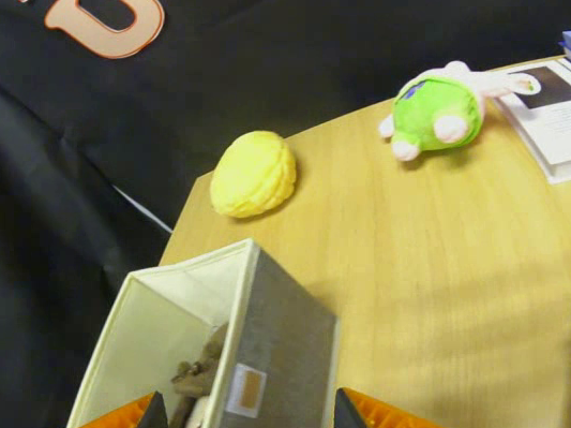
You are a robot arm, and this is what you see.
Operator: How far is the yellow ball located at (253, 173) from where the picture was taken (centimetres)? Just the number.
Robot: 54.9
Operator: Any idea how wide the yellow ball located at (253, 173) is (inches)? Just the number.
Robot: 6.0
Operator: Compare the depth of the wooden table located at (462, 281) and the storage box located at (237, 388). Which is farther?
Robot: wooden table
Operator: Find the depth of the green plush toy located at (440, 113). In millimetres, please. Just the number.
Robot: 338
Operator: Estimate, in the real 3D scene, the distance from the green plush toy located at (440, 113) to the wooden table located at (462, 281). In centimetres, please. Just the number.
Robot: 22.4
